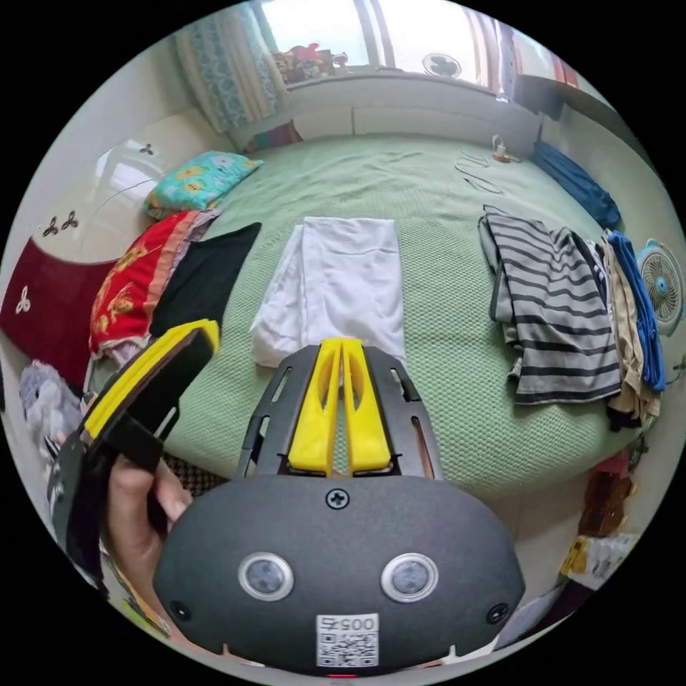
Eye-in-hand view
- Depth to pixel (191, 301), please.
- 34.6 centimeters
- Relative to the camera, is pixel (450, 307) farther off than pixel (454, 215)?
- no
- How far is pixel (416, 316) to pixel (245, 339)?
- 27.0 centimeters
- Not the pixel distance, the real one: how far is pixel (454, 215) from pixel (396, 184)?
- 20.0 centimeters
